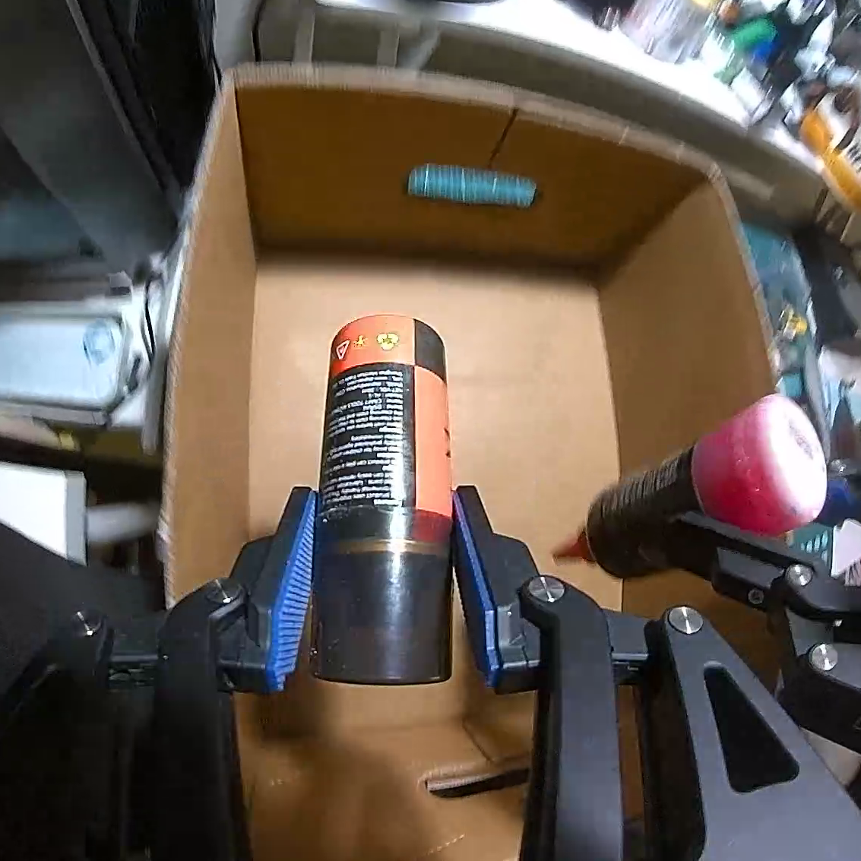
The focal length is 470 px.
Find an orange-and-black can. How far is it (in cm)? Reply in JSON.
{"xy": [386, 436], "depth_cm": 10.8}
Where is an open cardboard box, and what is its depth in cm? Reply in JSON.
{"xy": [654, 360], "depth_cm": 27.8}
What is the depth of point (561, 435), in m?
0.309
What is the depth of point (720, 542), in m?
0.100
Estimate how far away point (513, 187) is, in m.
0.250
